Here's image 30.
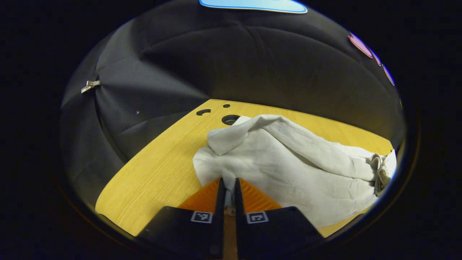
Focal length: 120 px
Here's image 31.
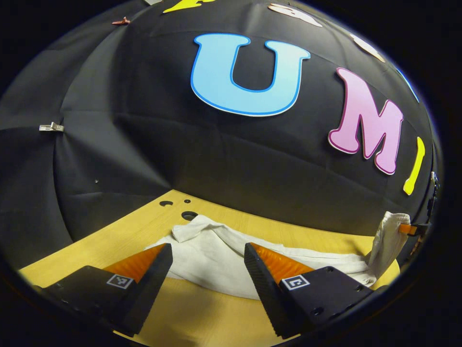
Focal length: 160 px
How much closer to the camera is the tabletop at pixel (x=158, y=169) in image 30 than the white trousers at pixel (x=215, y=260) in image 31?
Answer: 4.5 in
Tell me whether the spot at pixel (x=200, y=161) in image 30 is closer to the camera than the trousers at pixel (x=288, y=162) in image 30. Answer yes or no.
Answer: no
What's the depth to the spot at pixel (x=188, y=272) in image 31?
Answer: 8.6 in
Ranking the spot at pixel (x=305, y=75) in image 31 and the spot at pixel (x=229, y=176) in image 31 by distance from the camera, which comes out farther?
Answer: the spot at pixel (x=229, y=176) in image 31
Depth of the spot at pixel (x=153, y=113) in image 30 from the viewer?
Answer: 15.3 in
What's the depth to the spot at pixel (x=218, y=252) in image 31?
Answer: 11.5 in
